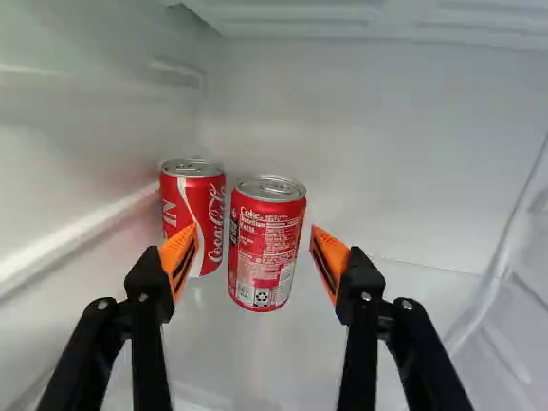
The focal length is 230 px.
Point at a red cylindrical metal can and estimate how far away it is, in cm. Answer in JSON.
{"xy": [268, 202], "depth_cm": 15.4}
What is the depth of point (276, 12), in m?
0.166
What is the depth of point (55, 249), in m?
0.125
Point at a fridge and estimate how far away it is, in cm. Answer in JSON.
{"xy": [380, 81], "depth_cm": 22.6}
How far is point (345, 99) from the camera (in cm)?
23.8
